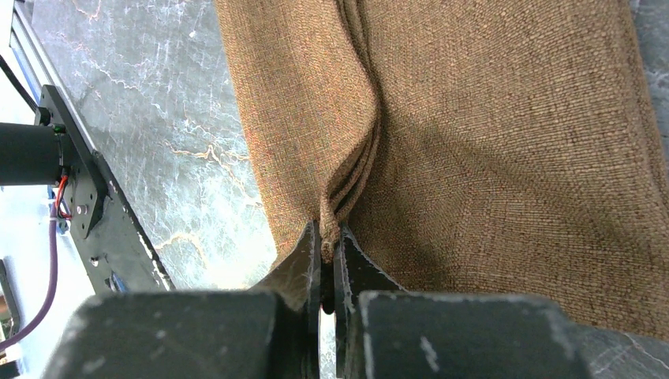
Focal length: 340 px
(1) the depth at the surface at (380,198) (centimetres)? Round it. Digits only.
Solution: 14
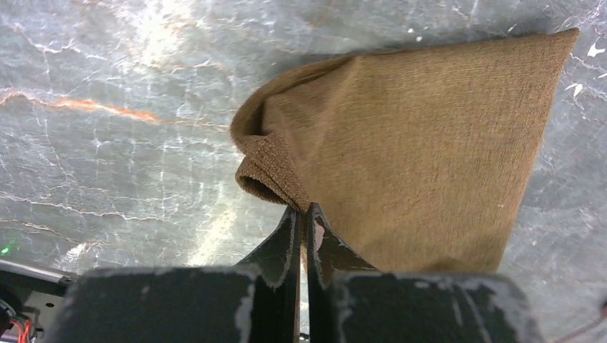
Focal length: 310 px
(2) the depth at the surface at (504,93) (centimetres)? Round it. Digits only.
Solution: 19
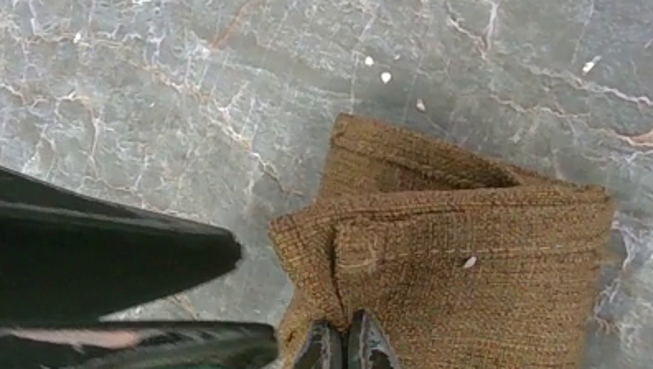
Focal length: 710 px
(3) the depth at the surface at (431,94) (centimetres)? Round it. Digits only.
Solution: 20
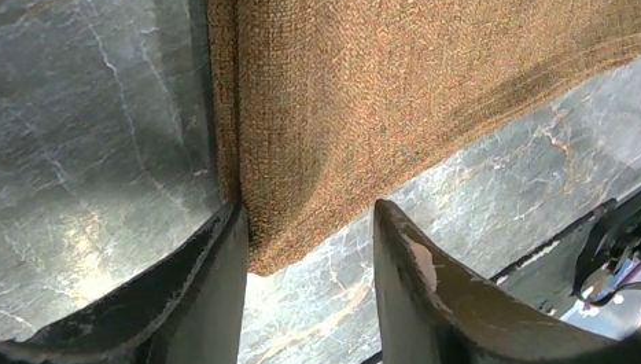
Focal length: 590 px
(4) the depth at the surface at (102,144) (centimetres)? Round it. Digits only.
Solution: 12
